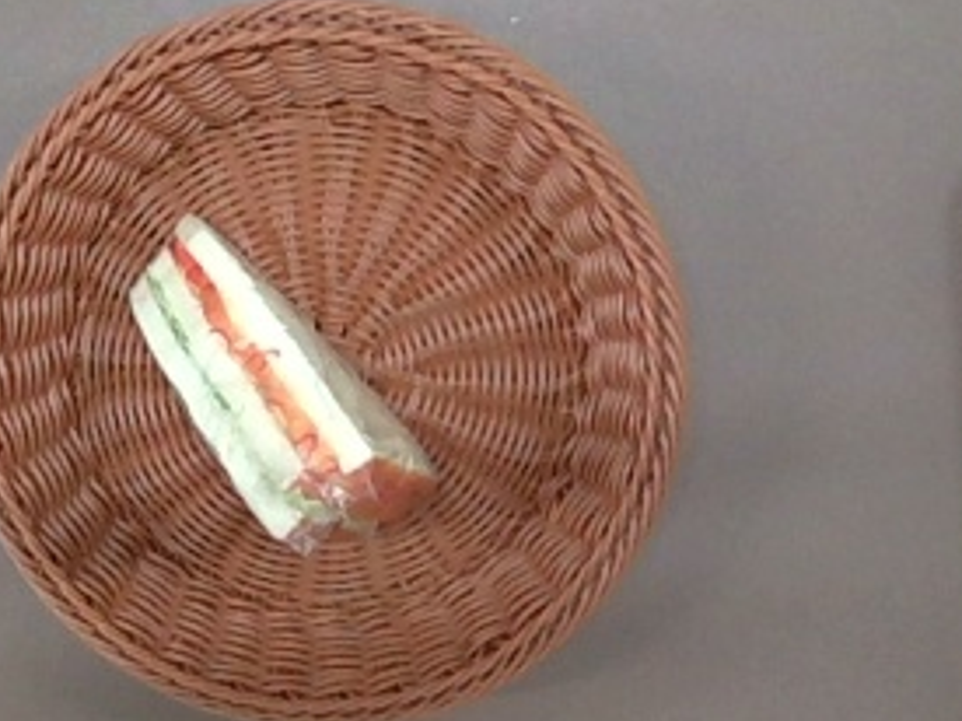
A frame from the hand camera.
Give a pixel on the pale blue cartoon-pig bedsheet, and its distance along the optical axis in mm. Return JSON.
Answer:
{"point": null, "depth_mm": null}
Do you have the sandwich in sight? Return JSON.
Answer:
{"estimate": true}
